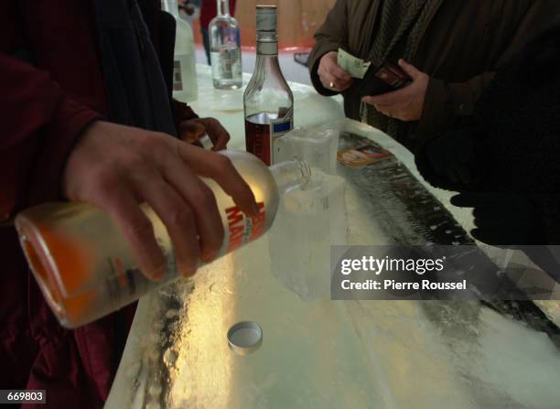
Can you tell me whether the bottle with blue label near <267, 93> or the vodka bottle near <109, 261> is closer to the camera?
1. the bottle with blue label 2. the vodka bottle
2.
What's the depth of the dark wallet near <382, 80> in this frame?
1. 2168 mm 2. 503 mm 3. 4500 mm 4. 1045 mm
4.
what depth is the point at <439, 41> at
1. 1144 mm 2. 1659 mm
1.
